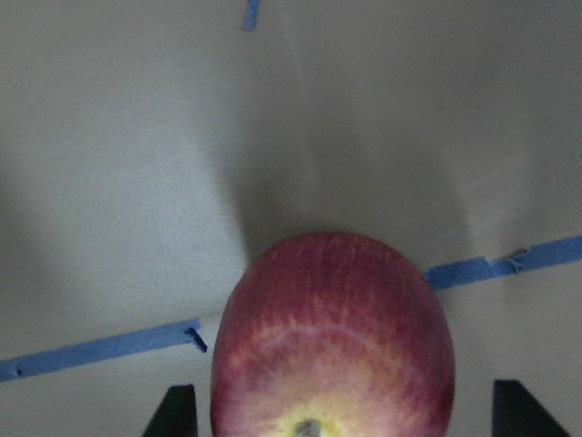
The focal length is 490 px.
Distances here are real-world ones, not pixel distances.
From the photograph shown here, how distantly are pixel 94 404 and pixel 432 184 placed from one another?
0.542 ft

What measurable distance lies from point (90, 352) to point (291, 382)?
0.11m

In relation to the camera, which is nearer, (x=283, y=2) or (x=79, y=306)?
(x=283, y=2)

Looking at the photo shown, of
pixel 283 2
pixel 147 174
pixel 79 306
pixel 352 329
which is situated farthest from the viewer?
pixel 79 306

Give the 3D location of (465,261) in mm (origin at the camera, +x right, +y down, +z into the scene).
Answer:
(63, 15, 174)

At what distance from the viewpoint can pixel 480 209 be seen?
0.548 feet

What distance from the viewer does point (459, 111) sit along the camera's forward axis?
15.5cm

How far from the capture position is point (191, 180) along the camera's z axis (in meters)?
0.17

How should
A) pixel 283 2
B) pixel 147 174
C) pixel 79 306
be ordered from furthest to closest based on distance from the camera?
pixel 79 306 → pixel 147 174 → pixel 283 2

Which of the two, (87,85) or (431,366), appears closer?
(431,366)

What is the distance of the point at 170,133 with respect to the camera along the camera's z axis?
164 mm

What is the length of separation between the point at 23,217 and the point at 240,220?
0.258 feet

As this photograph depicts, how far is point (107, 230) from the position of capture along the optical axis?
178mm

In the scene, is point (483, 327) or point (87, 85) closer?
point (87, 85)

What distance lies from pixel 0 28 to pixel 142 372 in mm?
134

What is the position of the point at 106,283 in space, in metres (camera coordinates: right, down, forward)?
(-0.070, 0.024, 0.186)

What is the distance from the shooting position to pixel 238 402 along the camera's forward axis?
0.12 meters

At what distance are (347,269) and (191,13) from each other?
9.1 cm

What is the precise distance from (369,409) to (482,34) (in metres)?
0.11

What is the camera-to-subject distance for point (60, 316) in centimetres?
19.3

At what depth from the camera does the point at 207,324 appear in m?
0.19

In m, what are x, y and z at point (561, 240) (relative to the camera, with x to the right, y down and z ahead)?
(0.095, 0.008, 0.169)

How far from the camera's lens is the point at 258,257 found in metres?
0.17
